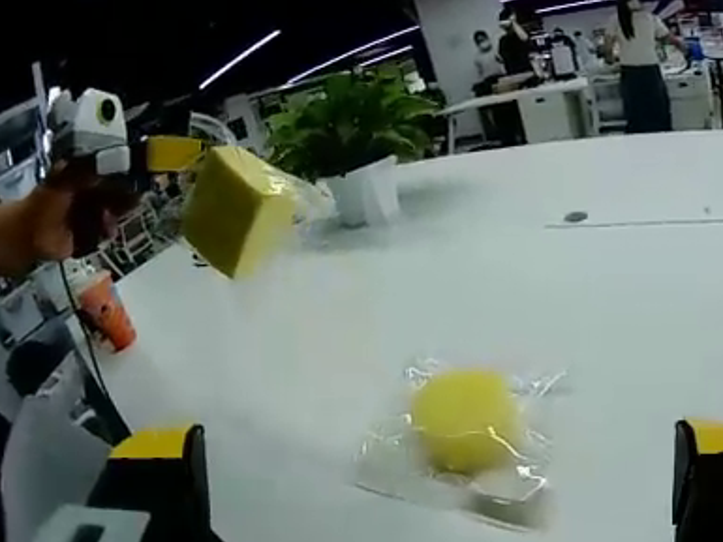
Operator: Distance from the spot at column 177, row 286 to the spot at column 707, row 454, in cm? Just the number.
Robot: 113.2
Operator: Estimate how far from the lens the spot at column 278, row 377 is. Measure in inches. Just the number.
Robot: 17.9
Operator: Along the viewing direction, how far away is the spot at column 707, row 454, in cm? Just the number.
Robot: 6.0
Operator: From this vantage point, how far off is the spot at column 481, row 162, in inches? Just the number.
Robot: 41.7
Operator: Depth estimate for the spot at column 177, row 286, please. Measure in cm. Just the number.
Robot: 102.1
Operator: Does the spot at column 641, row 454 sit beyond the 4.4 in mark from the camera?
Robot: yes
